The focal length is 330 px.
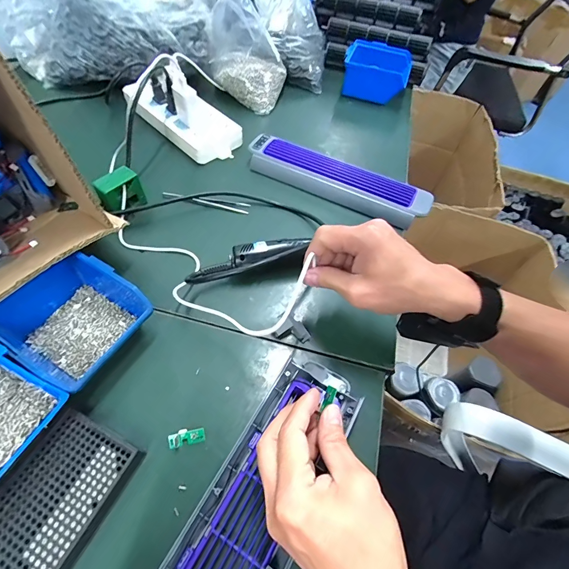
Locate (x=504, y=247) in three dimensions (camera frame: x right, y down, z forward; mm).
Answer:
(564, -95, 841)

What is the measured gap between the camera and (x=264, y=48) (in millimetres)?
628

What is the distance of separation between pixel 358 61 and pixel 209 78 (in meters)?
0.303

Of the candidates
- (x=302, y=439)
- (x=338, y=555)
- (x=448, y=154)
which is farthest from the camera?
(x=448, y=154)

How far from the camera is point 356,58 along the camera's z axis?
2.208 ft

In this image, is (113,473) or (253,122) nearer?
(113,473)

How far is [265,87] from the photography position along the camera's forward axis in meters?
0.634

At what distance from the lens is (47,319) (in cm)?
37.3

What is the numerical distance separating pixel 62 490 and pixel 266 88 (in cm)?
67.9

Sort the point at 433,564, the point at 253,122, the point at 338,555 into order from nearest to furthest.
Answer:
1. the point at 338,555
2. the point at 433,564
3. the point at 253,122

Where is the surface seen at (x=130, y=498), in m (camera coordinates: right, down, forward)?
(-0.137, 0.191, 0.292)

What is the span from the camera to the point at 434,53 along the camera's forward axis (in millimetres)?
1197

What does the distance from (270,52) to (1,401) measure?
2.216 ft

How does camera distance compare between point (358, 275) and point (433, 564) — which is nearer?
point (358, 275)

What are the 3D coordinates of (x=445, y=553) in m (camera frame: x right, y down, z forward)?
(0.190, 0.317, 0.387)

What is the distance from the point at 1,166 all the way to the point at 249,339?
13.74 inches

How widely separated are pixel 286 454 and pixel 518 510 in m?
0.363

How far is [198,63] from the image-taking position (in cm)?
62.1

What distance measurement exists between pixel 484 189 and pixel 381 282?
3.790 feet

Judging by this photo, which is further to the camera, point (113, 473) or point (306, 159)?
point (306, 159)

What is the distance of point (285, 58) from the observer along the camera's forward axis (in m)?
0.671

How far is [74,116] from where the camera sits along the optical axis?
704mm

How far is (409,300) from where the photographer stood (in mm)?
293
